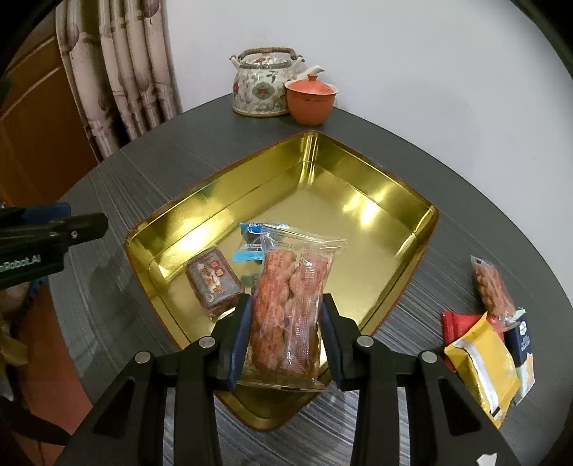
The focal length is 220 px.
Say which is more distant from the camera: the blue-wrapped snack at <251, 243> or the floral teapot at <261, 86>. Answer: floral teapot
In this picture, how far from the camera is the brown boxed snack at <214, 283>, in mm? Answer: 152
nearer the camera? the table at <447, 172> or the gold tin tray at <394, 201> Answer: gold tin tray
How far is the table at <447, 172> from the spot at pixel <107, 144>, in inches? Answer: 41.7
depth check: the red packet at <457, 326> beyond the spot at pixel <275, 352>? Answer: yes
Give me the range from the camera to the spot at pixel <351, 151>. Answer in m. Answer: 0.216
